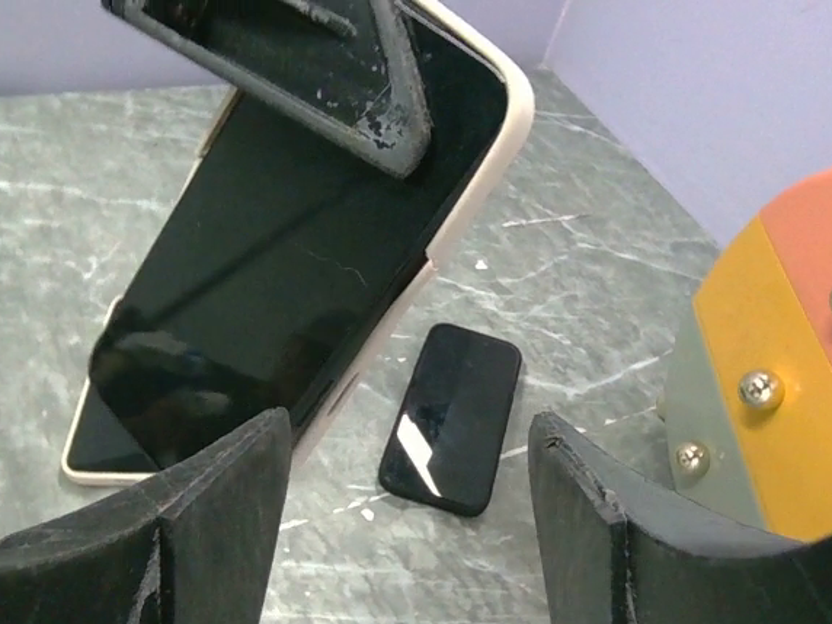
Q1. Let's figure out how wide the black phone @ (x=447, y=440) is.
A1. about 7.6 centimeters

Q2. Which is nearest the camera out of the black phone @ (x=447, y=440) and the beige-edged phone @ (x=460, y=44)?
A2. the beige-edged phone

